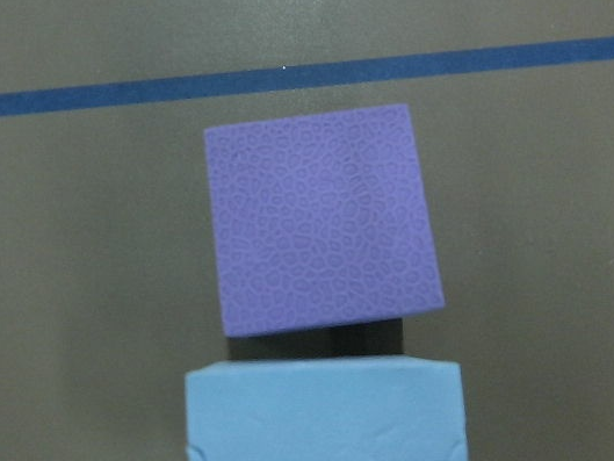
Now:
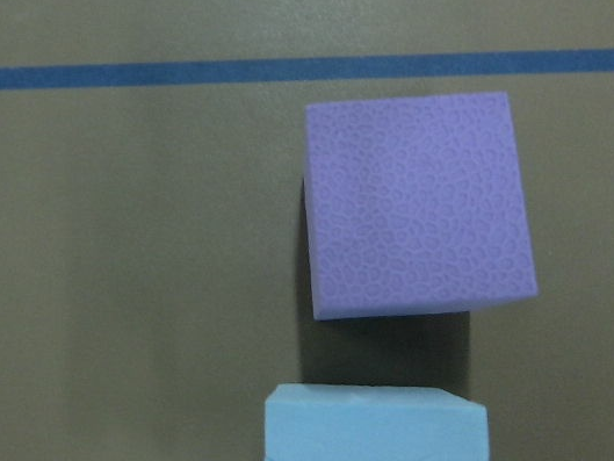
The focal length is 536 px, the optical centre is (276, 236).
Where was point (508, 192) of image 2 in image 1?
[411, 204]
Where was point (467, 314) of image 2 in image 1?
[401, 322]
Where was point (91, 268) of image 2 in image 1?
[21, 300]
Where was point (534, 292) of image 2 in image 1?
[441, 304]
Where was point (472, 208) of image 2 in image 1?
[375, 223]
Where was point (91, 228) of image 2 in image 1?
[19, 259]
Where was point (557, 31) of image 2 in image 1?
[480, 29]
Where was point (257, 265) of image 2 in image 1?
[187, 286]
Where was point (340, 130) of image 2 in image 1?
[239, 152]
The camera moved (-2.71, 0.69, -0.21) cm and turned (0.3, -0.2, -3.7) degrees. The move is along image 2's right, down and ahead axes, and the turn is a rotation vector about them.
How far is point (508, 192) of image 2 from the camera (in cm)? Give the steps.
In image 1: (411, 204)
Lens distortion: small
With the camera's turn undone = (411, 204) rotated by (-0.3, 0.2, 3.7) degrees = (415, 216)
Shift in x = 415 − 508 = -93 px
Pixels from centre = 415 − 276 = 139 px
Depth = (focal length × move right − pixels from centre × move ahead) / shift = (536 × (-2.71) − 139 × (-0.21)) / (-93) = (-1452.56 − (-29.19)) / (-93) = -1423.37 / (-93) = 15.3 cm
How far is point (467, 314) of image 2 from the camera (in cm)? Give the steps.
In image 1: (401, 322)
Lens distortion: small
With the camera's turn undone = (401, 322) rotated by (-0.3, 0.2, 3.7) degrees = (397, 333)
Shift in x = 397 − 467 = -70 px
Pixels from centre = 397 − 276 = 121 px
Depth = (focal length × move right − pixels from centre × move ahead) / shift = (536 × (-2.71) − 121 × (-0.21)) / (-70) = (-1452.56 − (-25.41)) / (-70) = -1427.15 / (-70) = 20.4 cm
